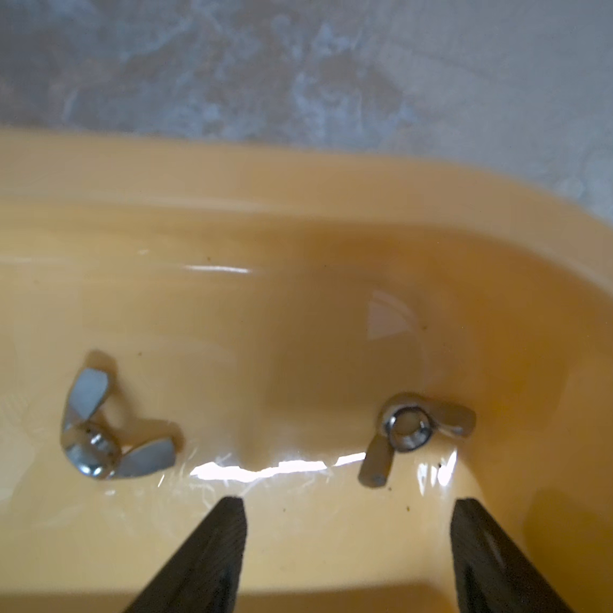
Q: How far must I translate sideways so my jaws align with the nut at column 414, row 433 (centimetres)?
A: 1.9 centimetres to the right
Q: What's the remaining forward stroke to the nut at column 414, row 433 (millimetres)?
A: 20 millimetres
